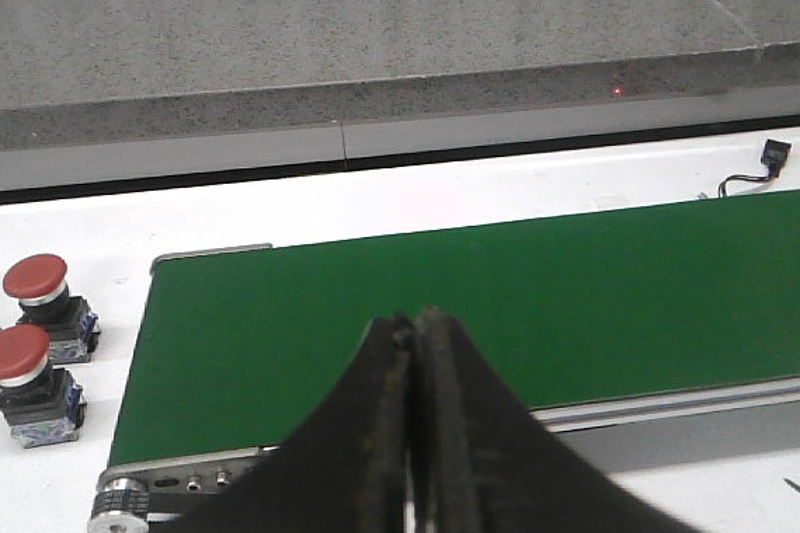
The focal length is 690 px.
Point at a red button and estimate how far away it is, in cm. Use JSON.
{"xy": [38, 274], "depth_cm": 44.3}
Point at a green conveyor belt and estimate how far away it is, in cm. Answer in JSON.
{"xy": [734, 291], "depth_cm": 41.7}
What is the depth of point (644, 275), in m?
0.429
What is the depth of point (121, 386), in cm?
46.5
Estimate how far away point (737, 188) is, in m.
0.600
